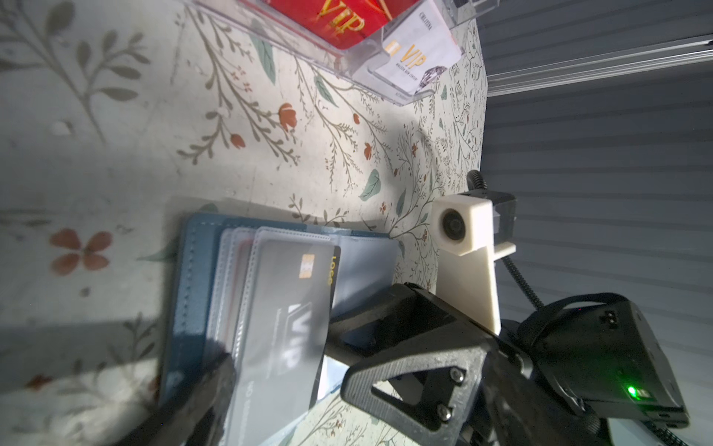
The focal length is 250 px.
(1) Looking at this photo, is the spot at [653, 246] farther from the camera than the top sleeve at pixel [251, 309]?
Solution: Yes
(2) is the spot at [283, 430] closer than 20 centimetres to the camera
Solution: Yes
(3) Tell me the distance from the camera to the spot at [499, 144]. Round it. Spell it out.
Solution: Sixty-nine centimetres
(4) Camera distance of the spot at [652, 178]? Round it. Spell it out.
Solution: Fifty-four centimetres
